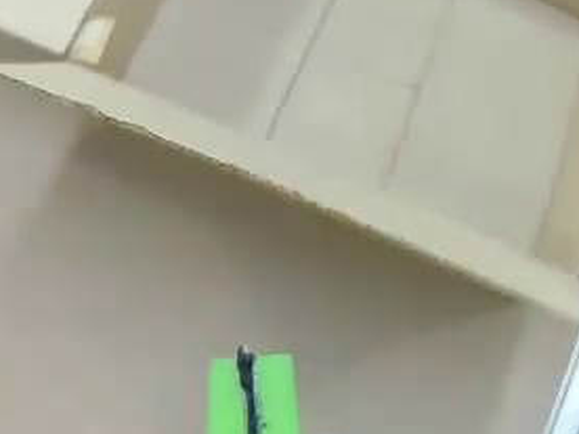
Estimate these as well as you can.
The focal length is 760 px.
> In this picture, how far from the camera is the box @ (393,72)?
588 millimeters
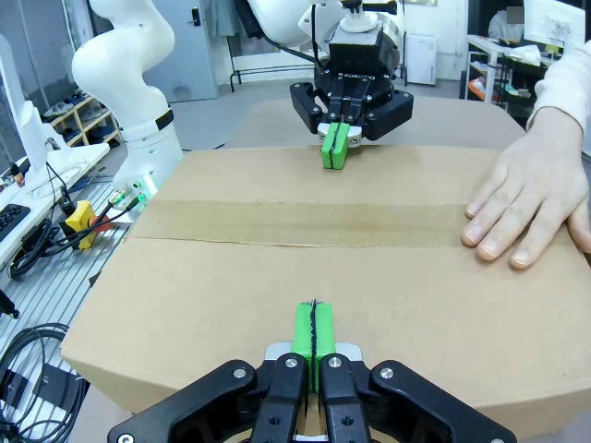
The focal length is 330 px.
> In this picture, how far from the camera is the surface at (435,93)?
3123 millimeters
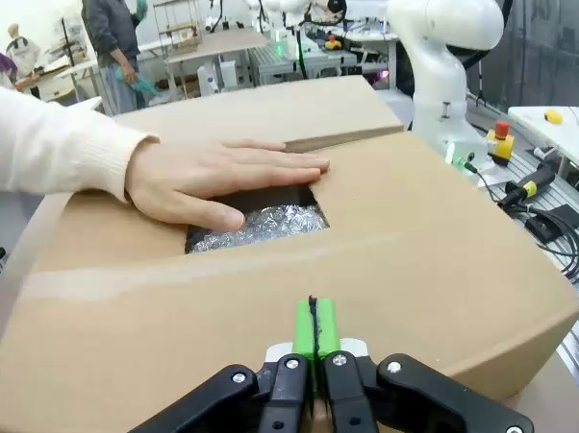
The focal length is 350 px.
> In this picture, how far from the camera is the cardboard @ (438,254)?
194 millimeters
